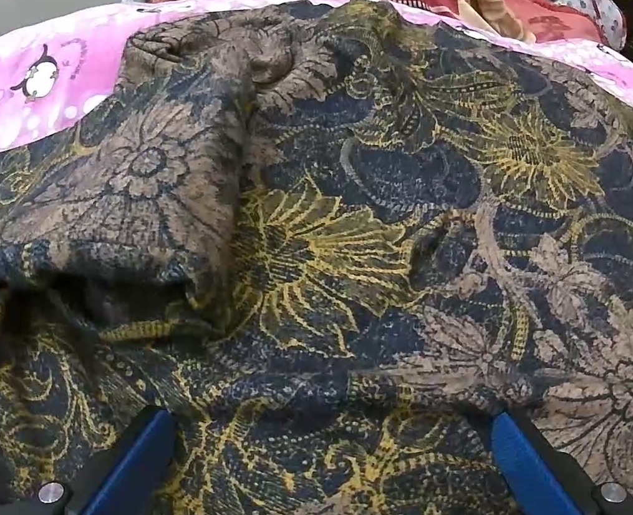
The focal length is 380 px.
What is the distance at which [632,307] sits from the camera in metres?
0.133

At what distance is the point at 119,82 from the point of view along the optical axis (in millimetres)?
189

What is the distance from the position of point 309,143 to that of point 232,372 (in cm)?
11.9

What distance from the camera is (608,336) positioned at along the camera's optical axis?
12.0 centimetres

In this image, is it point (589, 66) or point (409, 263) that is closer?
point (409, 263)

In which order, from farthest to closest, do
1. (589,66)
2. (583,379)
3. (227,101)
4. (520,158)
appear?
(589,66) > (520,158) > (227,101) > (583,379)

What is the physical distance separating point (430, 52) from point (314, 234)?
0.165 metres

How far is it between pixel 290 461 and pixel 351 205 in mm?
103

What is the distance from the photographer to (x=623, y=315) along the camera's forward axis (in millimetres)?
129

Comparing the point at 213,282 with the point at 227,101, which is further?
the point at 227,101

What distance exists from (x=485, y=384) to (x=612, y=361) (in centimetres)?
6.6

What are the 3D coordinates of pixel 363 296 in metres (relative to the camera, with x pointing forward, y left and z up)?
(0.128, -0.016, -0.013)

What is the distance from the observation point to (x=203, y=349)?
0.112 metres

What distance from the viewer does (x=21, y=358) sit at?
0.105 meters

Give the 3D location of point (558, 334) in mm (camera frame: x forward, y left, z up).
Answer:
(122, -91, -27)

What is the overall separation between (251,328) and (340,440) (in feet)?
0.151

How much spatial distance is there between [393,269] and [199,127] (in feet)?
0.291

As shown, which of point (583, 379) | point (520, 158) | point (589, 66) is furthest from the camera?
point (589, 66)

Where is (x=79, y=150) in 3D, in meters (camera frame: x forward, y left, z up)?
(0.166, 0.122, 0.058)

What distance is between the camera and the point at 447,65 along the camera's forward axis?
217 mm

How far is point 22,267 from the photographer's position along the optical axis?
9.6cm

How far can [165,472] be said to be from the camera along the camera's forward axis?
0.288 feet

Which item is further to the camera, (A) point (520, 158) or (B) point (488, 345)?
(A) point (520, 158)
